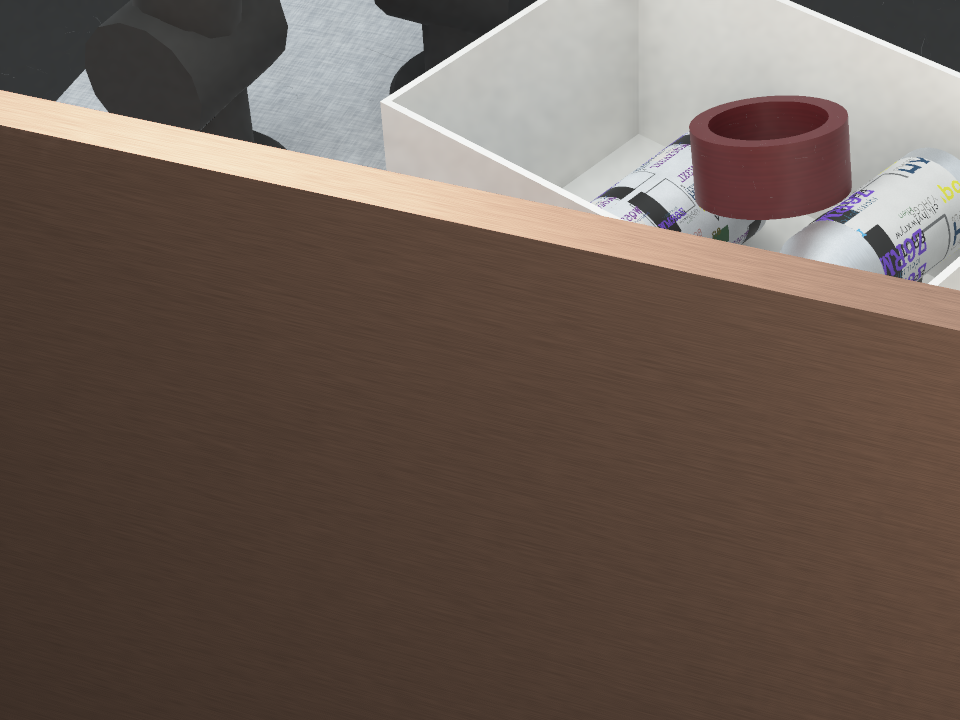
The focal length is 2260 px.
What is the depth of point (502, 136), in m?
1.574
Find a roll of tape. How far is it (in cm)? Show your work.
Pixel: (774, 164)
Endpoints: (692, 164), (849, 151)
Apparent size = sqrt((849 - 692)^2 + (164 - 151)^2) = 158 px
True size: about 9.8 cm
Depth = focal length * true size / apparent size = 2260 * 9.8 / 158 = 140.2 cm
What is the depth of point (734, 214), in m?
1.409
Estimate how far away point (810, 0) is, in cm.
319.4
